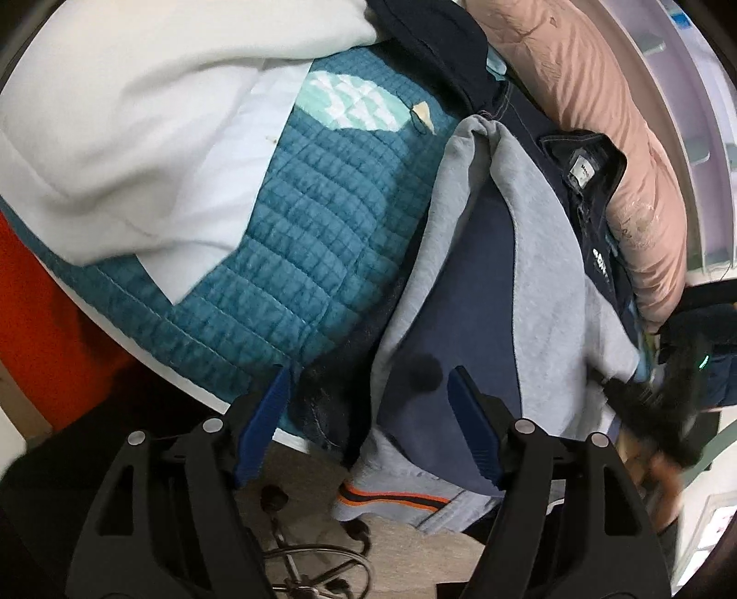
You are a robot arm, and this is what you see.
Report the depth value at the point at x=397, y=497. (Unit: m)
0.136
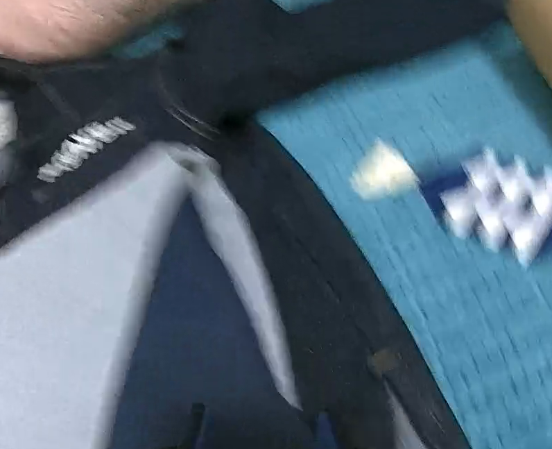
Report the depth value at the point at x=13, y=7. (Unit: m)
0.367
